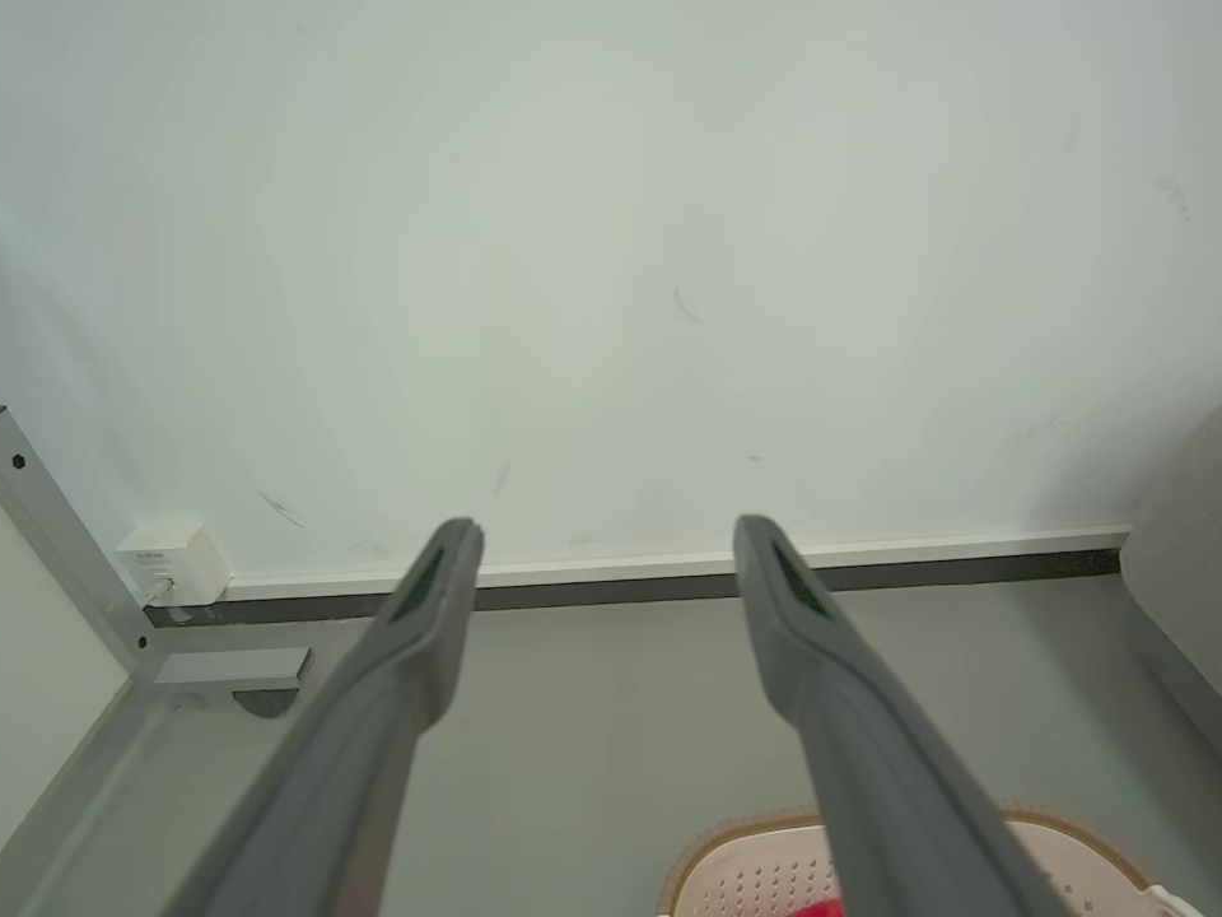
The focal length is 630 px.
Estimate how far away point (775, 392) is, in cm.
63.3
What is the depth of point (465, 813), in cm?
58.6
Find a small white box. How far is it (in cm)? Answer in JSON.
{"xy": [173, 558], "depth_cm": 71.9}
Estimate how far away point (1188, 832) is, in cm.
49.3
